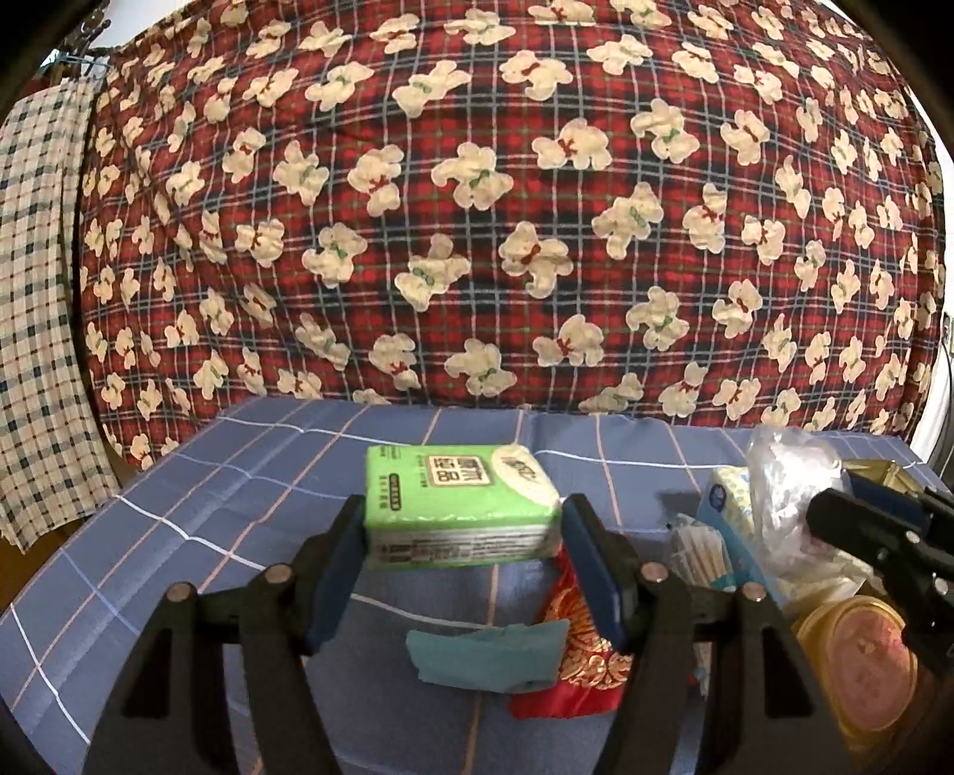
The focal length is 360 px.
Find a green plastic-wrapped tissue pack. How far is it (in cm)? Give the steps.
Pixel: (439, 507)
Endpoints: (366, 506), (559, 505)
Size in the image = sqrt((559 - 366)^2 + (506 - 505)^2) = 193 px
True size ≈ 6.2 cm
Depth = focal length * true size / size in the image = 360 * 6.2 / 193 = 11.6 cm
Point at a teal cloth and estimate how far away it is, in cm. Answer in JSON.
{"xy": [518, 657], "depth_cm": 12.2}
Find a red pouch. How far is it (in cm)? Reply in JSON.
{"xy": [594, 673], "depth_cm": 11.9}
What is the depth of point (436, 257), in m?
0.343
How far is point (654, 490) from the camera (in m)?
0.282
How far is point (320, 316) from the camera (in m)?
0.388
